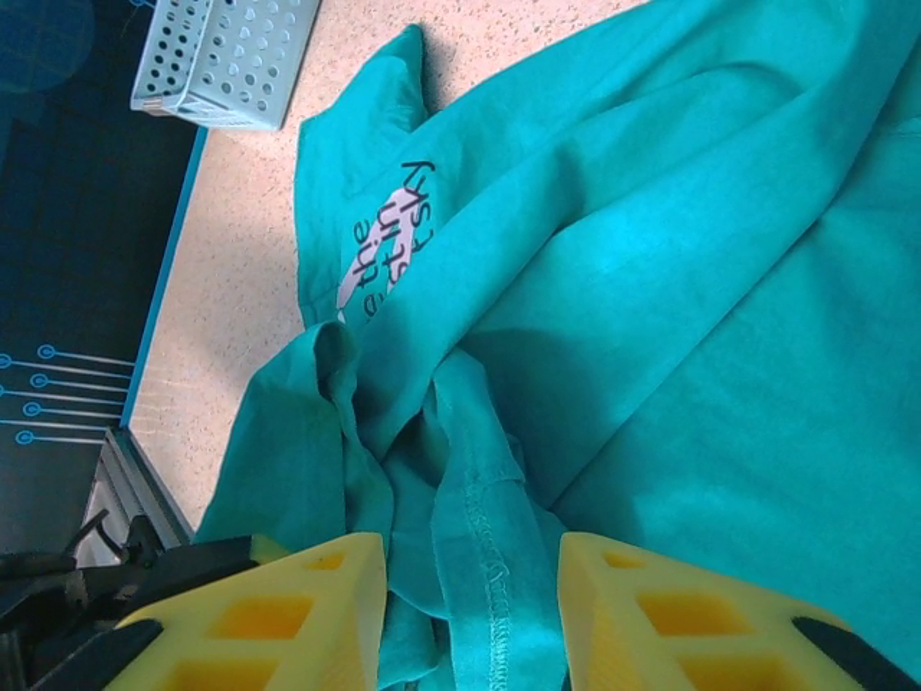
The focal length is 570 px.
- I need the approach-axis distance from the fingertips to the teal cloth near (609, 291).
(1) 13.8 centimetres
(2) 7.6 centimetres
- (1) 13.8 centimetres
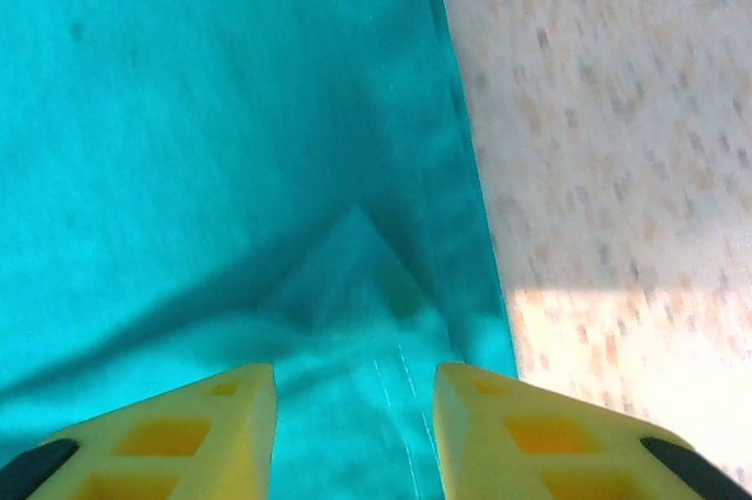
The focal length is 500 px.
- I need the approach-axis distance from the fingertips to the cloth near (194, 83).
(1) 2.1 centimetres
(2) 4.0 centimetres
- (2) 4.0 centimetres
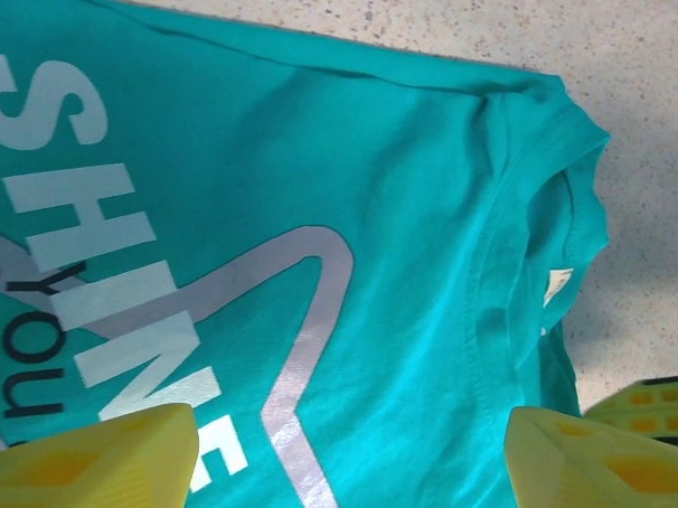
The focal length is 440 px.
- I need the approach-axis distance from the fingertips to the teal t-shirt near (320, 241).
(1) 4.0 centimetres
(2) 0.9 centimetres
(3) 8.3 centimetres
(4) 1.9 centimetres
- (3) 8.3 centimetres
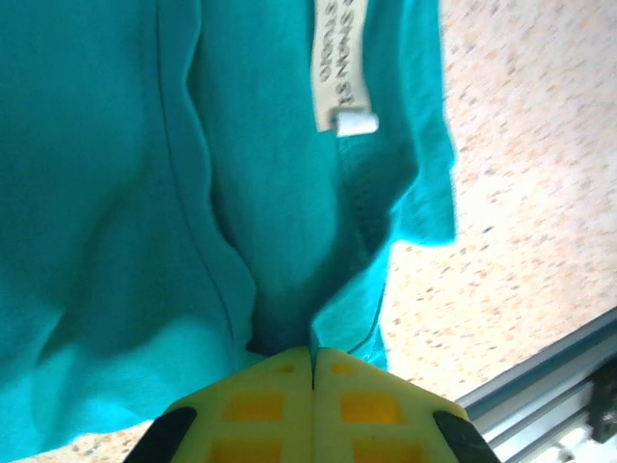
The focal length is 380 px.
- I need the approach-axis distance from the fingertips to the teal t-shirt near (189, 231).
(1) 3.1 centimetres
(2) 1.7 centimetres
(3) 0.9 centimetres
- (1) 3.1 centimetres
